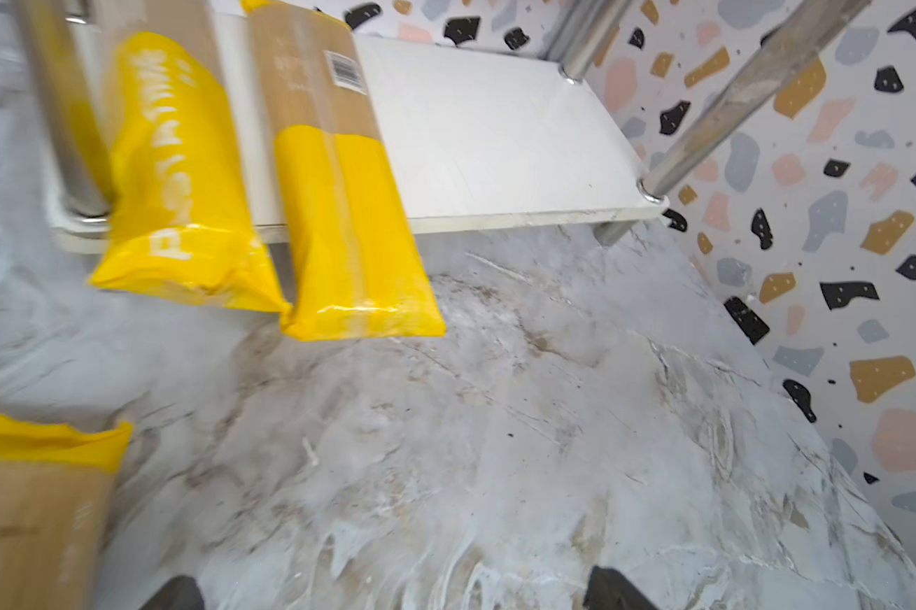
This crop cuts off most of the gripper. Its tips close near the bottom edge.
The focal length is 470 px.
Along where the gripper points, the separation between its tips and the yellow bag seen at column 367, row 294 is 17.0 centimeters.
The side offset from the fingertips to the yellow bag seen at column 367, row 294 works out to 1.4 centimeters left.
